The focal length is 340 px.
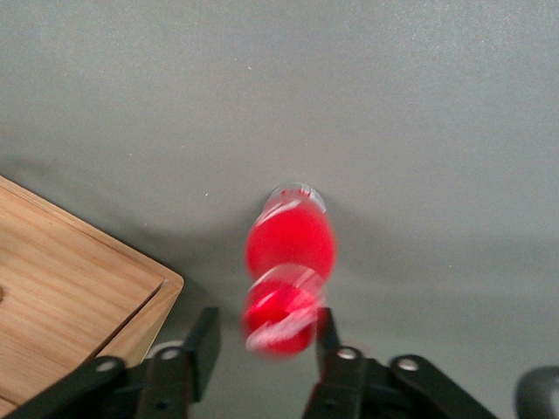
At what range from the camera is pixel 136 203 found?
306 millimetres

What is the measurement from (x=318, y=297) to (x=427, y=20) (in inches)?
9.43

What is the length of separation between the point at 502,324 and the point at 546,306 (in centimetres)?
4.2

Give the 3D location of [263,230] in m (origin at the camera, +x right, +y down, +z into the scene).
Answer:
(-0.011, 0.011, 0.183)

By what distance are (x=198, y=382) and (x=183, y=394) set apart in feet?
0.094

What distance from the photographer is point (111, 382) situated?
3.84 inches

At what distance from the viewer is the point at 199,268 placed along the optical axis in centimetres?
32.0

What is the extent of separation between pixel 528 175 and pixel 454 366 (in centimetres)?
19.7

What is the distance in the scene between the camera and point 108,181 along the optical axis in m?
0.302

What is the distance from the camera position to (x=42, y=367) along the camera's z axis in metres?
0.173

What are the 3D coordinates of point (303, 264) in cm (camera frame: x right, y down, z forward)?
(0.9, 2.6, 16.0)

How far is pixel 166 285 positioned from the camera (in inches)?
11.46

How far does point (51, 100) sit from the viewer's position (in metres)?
0.286

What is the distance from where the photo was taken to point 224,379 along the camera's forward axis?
35.1cm

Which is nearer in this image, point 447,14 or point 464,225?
point 447,14

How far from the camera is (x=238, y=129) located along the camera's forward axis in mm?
285

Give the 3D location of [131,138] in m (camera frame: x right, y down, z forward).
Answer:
(-0.132, -0.062, 0.291)

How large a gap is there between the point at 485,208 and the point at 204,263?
0.844 feet

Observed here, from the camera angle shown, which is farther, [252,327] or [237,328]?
[237,328]

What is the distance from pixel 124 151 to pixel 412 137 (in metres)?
0.248

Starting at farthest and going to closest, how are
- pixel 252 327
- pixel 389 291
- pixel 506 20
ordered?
pixel 389 291
pixel 506 20
pixel 252 327

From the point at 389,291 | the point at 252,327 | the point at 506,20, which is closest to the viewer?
the point at 252,327
